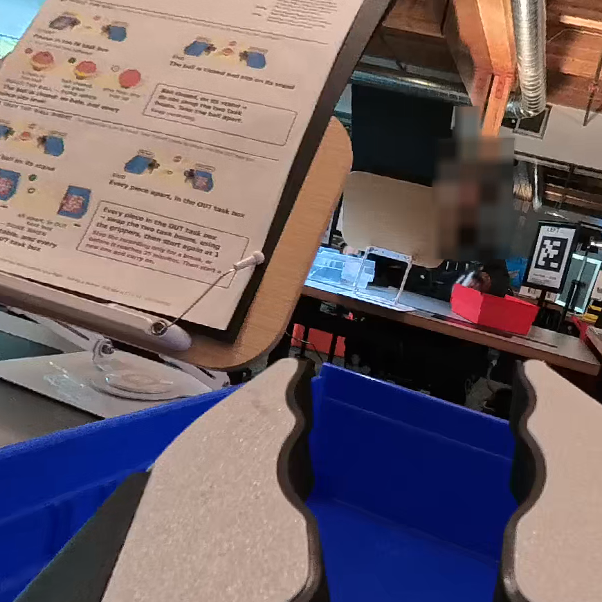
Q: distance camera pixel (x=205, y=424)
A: It's roughly 10.6 cm from the lens.
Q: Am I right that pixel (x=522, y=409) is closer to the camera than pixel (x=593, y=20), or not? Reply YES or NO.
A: YES
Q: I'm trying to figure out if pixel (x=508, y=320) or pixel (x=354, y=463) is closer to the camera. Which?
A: Pixel (x=354, y=463) is in front.
